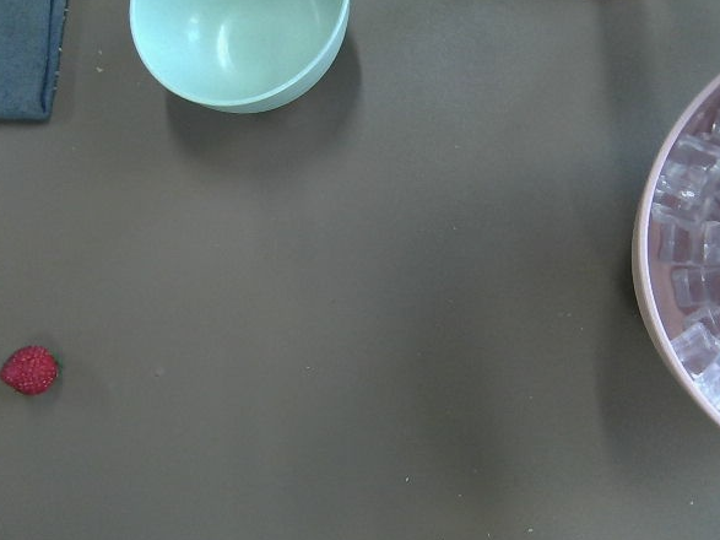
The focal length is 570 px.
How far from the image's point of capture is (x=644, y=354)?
31.9 cm

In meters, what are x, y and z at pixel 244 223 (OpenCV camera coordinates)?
(-0.075, -0.030, 0.370)

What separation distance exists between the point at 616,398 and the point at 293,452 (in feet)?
0.63

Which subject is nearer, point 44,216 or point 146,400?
point 146,400

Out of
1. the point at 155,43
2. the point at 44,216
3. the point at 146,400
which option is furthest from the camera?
the point at 44,216

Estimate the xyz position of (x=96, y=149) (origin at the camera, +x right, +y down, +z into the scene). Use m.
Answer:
(-0.185, -0.085, 0.396)

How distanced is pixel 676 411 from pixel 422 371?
141mm

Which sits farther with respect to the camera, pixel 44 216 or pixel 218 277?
pixel 44 216

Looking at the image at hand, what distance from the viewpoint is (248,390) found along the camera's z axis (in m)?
0.36

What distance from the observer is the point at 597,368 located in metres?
0.32

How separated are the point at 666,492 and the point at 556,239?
0.15 metres

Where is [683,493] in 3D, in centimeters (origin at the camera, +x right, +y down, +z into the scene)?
(17.6, 12.2, 30.8)

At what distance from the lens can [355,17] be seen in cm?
37.3

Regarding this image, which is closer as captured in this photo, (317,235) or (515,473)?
(515,473)

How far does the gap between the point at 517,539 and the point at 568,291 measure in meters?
0.14

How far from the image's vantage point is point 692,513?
307 mm

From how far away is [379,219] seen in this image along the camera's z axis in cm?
35.5

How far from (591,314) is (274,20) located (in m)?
0.27

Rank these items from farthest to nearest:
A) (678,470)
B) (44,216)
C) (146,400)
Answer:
1. (44,216)
2. (146,400)
3. (678,470)

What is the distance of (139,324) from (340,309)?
137mm

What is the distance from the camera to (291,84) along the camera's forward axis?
0.31 meters

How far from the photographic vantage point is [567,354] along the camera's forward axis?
32.6 cm

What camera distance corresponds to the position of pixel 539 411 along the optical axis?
0.33 metres
